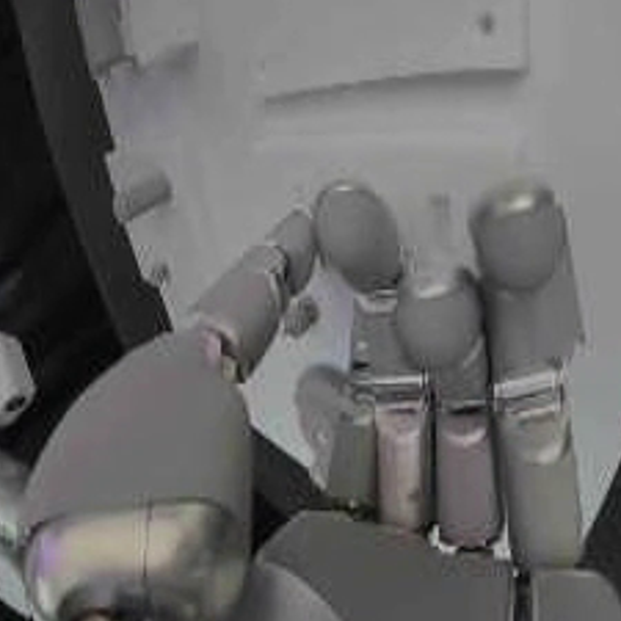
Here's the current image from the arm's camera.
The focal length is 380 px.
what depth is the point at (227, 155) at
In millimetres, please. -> 184
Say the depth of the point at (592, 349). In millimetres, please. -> 103
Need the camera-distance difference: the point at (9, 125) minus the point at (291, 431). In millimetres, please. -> 492
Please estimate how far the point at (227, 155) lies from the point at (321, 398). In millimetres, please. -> 114
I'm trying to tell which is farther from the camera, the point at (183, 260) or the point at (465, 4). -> point at (183, 260)
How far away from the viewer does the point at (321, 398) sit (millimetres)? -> 204
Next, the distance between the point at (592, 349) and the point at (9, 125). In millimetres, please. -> 1194
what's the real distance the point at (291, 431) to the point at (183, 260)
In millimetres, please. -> 129
